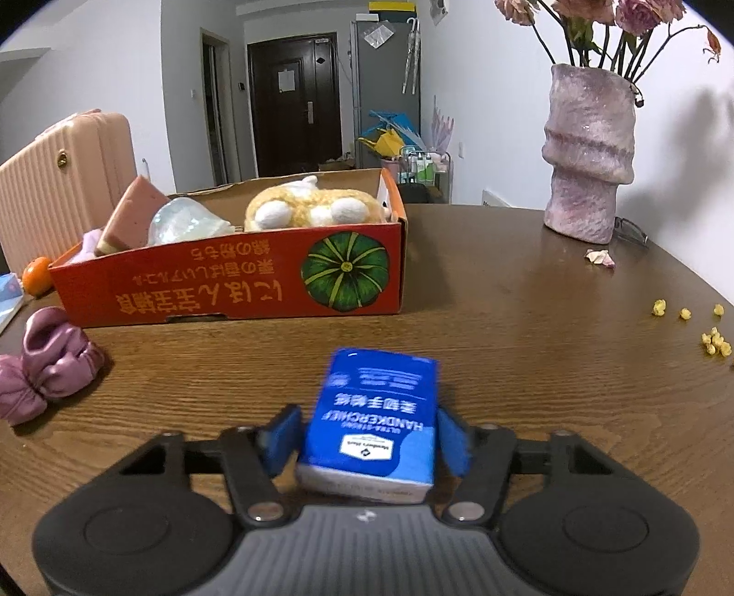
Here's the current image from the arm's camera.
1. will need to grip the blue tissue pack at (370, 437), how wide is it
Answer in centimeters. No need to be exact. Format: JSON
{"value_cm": 5}
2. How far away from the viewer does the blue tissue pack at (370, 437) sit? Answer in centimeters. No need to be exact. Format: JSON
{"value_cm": 12}
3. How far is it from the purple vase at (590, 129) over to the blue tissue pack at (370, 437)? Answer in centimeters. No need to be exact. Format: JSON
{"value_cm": 42}
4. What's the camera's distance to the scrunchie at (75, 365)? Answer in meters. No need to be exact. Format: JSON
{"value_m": 0.17}
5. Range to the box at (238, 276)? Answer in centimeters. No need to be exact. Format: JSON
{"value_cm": 22}
